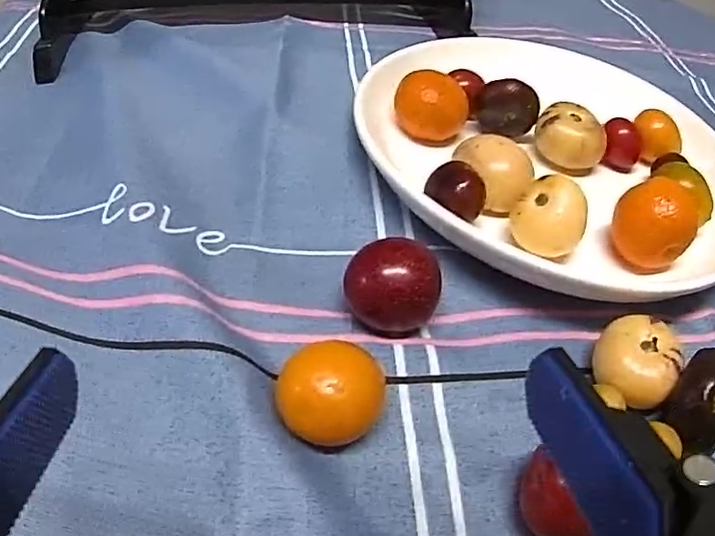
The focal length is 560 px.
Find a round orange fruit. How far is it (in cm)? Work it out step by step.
Position in the image: (332, 384)
Opposite edges: (275, 394), (384, 394)
Apparent span = 384 − 275 = 109 px
Actual span ≈ 3.6 cm
Depth = focal length × actual span / apparent span = 560 × 3.6 / 109 = 18.5 cm
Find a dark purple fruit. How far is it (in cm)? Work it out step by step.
Position in the image: (458, 187)
Opposite edges: (434, 171), (483, 205)
Apparent span = √((483 − 434)² + (205 − 171)²) = 60 px
Actual span ≈ 2.8 cm
Depth = focal length × actual span / apparent span = 560 × 2.8 / 60 = 26.1 cm
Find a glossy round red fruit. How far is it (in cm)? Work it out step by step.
Position in the image: (392, 277)
Opposite edges: (343, 286), (441, 286)
Apparent span = 441 − 343 = 98 px
Actual span ≈ 3.9 cm
Depth = focal length × actual span / apparent span = 560 × 3.9 / 98 = 22.3 cm
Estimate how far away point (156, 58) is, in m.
0.40
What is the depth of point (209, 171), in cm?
30.2
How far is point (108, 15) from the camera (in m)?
0.47
